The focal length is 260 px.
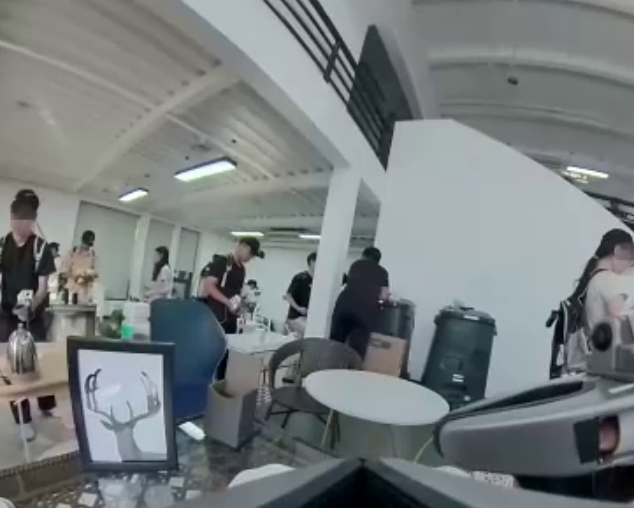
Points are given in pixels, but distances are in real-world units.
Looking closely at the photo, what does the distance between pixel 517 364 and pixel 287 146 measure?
3.505 metres

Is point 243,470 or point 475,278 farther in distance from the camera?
point 475,278

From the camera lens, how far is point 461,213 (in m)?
2.794

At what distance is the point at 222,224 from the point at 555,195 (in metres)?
5.751

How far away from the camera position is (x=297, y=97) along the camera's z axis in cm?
201.3

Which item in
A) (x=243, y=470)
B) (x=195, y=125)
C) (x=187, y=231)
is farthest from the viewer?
(x=187, y=231)

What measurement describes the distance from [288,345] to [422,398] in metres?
0.961

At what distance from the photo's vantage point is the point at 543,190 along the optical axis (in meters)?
2.366

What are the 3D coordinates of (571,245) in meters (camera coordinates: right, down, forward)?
(2.613, -0.265, 2.083)

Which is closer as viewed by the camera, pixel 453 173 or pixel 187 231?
pixel 453 173

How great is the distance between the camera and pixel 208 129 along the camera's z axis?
2.958m

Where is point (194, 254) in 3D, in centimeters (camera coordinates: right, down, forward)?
(-272.1, -7.9, 583.9)

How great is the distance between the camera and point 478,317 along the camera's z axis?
1980 mm

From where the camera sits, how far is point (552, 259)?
2.160 metres

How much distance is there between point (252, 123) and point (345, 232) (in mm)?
1514

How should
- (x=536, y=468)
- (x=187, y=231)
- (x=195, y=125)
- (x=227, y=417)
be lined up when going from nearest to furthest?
1. (x=536, y=468)
2. (x=227, y=417)
3. (x=195, y=125)
4. (x=187, y=231)

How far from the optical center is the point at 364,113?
3.252 meters

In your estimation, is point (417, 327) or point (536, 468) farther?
point (417, 327)

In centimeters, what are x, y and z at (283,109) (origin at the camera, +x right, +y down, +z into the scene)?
(-27.9, -114.6, 210.3)

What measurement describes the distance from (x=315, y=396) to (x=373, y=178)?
2.942 meters

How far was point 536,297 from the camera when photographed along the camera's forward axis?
2.149 metres

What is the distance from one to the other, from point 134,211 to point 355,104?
4531mm

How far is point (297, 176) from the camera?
12.369ft
